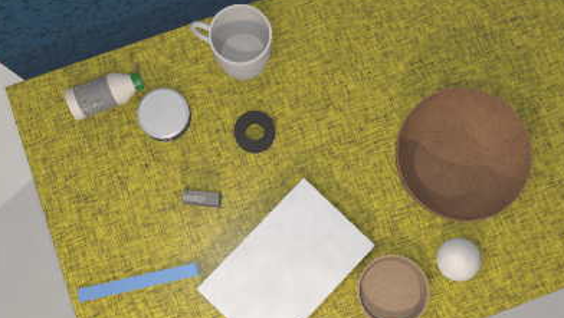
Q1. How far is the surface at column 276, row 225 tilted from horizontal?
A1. 0°

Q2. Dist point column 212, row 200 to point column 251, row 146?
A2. 11.3 cm

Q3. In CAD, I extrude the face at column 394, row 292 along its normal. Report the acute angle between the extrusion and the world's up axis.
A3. 0°

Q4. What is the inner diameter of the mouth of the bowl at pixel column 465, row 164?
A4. 20.6 cm

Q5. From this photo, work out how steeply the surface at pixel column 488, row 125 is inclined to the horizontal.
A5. 49°

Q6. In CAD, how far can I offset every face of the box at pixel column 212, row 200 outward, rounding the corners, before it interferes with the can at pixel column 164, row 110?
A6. 8.9 cm

